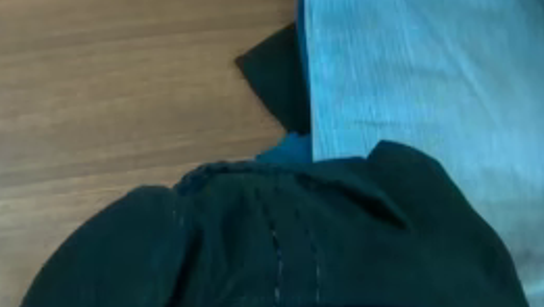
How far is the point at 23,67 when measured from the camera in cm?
59.6

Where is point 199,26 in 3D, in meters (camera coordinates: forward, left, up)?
(0.613, 0.068, 0.116)

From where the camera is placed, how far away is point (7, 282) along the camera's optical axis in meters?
0.525

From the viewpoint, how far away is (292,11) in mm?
618

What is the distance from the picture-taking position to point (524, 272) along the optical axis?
0.494 m

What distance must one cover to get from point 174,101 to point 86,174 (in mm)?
99

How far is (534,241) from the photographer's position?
0.500m

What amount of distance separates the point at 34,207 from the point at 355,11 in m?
0.311

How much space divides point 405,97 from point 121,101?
235mm

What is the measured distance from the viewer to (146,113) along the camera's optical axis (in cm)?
58.1

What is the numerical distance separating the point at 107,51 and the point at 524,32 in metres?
0.340

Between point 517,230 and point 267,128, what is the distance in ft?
0.652

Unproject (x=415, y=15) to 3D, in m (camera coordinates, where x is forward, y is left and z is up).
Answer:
(0.562, -0.109, 0.109)

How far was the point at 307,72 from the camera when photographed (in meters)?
0.566

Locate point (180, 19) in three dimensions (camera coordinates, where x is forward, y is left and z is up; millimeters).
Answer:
(615, 85, 123)

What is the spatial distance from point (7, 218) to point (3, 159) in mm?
54

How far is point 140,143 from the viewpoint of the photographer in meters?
0.571

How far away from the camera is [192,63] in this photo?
599mm
